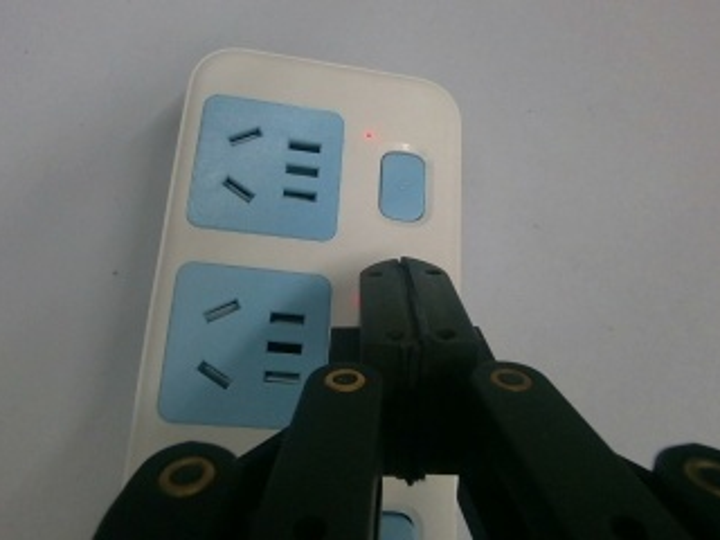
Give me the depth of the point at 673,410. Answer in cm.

Approximately 15.4 centimeters

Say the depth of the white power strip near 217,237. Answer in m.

Approximately 0.111 meters

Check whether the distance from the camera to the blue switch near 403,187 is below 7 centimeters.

No

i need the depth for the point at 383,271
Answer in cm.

Approximately 10.8 centimeters

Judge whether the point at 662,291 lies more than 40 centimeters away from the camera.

No

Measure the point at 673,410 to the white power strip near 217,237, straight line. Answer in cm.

Approximately 14.8 centimeters

